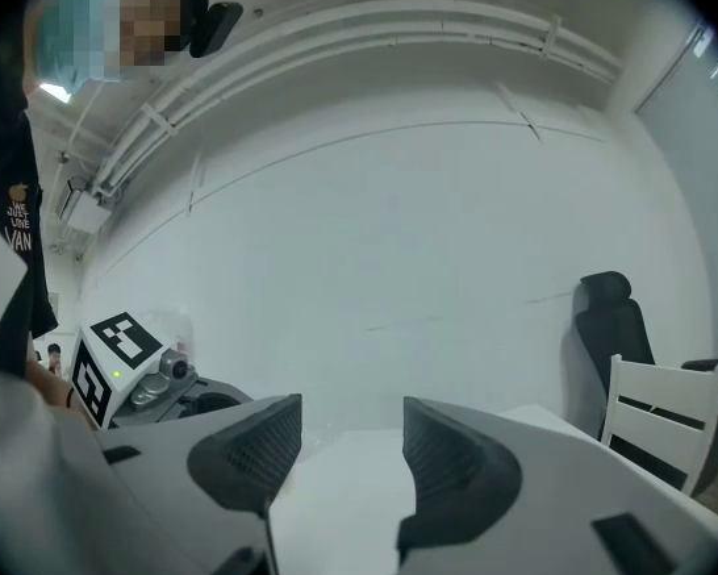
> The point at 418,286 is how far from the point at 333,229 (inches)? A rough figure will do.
19 in
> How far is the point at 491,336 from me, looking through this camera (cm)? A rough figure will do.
72 cm
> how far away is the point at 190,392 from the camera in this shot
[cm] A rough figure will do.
14 cm
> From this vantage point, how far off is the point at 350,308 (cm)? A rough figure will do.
85 cm
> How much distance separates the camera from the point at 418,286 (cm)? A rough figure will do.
81 cm
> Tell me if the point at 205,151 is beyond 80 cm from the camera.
yep
